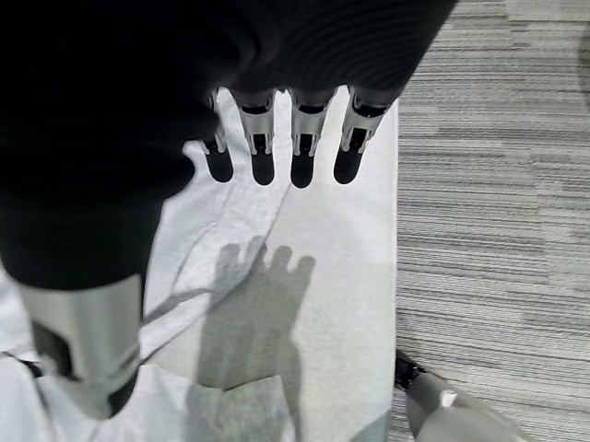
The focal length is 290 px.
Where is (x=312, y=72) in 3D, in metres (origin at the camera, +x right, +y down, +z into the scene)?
(0.007, -0.037, 0.067)

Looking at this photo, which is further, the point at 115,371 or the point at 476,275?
the point at 476,275

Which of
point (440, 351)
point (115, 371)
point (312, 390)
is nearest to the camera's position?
point (115, 371)

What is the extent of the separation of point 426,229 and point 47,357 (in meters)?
0.788

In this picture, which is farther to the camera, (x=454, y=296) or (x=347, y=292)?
(x=454, y=296)

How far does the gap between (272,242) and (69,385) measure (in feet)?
0.747

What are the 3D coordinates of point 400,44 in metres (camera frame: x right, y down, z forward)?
(0.026, -0.041, 0.062)

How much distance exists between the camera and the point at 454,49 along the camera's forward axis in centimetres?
80.8

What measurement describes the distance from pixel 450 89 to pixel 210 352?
2.912ft

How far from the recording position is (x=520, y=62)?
2.523 feet

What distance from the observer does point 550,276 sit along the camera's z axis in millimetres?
665

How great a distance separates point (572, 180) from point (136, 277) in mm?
978

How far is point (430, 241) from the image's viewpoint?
0.726 meters

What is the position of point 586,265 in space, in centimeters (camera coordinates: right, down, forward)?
(69.7, 7.0, 65.6)

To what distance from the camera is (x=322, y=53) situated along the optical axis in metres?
0.062

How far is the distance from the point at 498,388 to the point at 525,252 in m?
0.314

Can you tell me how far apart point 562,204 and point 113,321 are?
3.115 ft

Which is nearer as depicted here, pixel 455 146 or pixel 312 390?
pixel 312 390

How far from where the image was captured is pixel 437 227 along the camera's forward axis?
0.729m

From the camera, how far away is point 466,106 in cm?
76.8

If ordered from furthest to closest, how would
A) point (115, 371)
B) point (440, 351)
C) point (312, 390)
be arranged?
point (440, 351) → point (312, 390) → point (115, 371)

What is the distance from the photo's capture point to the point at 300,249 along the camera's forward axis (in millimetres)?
284

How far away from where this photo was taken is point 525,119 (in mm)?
737
